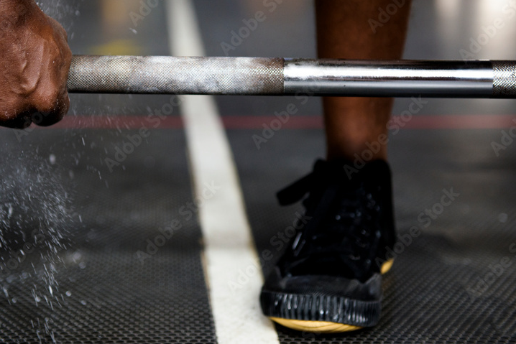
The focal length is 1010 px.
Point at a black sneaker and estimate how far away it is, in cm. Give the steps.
Pixel: (335, 250)
Opposite edges: (309, 329), (366, 163)
Size in pixels = sqrt((366 - 309)^2 + (329 - 163)^2) = 176 px
True size: about 16.0 cm
Distance from the camera = focal length * true size / size in pixels = 1010 * 16.0 / 176 = 91.8 cm
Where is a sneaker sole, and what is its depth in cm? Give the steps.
Pixel: (323, 324)
Opposite edges: (290, 328), (391, 266)
Size in pixels = sqrt((391 - 290)^2 + (328 - 266)^2) = 119 px
True size: about 10.1 cm
Distance from the camera = focal length * true size / size in pixels = 1010 * 10.1 / 119 = 85.7 cm
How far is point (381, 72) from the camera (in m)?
0.822
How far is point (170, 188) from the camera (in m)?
1.216
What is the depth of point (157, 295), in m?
0.945
